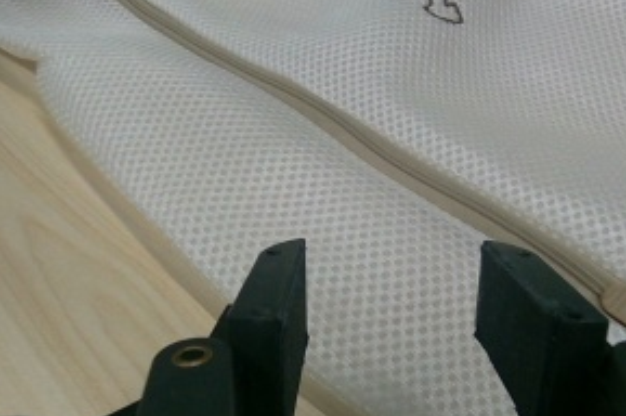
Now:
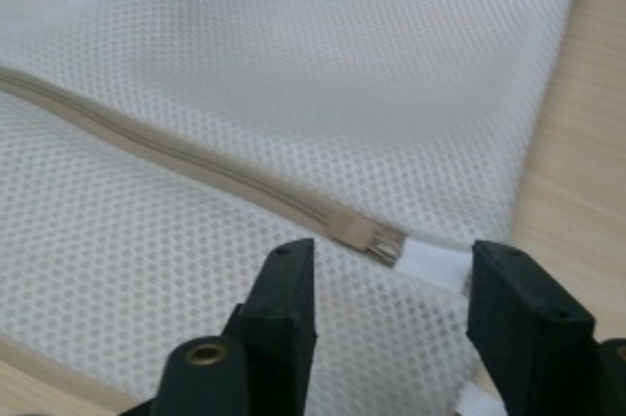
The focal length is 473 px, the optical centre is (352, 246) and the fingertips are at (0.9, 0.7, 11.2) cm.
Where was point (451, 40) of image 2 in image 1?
out of view
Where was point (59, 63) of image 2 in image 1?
[324, 76]
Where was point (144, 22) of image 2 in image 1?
[404, 45]
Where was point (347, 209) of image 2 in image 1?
[623, 282]
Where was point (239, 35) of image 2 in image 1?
[494, 71]
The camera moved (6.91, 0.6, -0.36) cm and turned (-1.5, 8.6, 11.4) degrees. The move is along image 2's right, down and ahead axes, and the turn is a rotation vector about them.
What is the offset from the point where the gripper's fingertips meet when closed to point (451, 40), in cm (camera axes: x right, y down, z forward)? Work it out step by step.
In image 1: out of view, so can't triangulate
Estimated depth ~ 23.0 cm
Right of the camera = (x - centre x) * depth / focal length = (451 - 352) * 23.0 / 473 = 4.8 cm
Down from the camera = (y - centre y) * depth / focal length = (40 - 246) * 23.0 / 473 = -10.0 cm
Offset = (right, down, depth) - fingertips = (4.8, -10.0, 23.0) - (0.9, 0.7, 11.2) = (3.9, -10.7, 11.8) cm
If I closed now, would that point be between the fingertips? no
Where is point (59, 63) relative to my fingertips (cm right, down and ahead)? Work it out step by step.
In image 1: (324, 76)
Lens distortion: small
Corrected for the turn = (324, 76) rotated by (1.5, -8.6, -11.4) degrees = (215, 74)
Shift in x = 215 - 59 = 156 px
Pixels from centre = 215 - 352 = -137 px
Depth = (focal length * move right - pixels from centre * move ahead) / shift = (473 * 6.91 - (-137) * (-0.36)) / 156 = (3268.43 - 49.32) / 156 = 3219.11 / 156 = 20.6 cm
Right of the camera = (x - centre x) * depth / focal length = (59 - 352) * 20.6 / 473 = -12.8 cm
Down from the camera = (y - centre y) * depth / focal length = (63 - 246) * 20.6 / 473 = -8.0 cm
Offset = (right, down, depth) - fingertips = (-12.8, -8.0, 20.6) - (0.9, 0.7, 11.2) = (-13.7, -8.7, 9.4) cm
If I closed now, would that point be between the fingertips? no
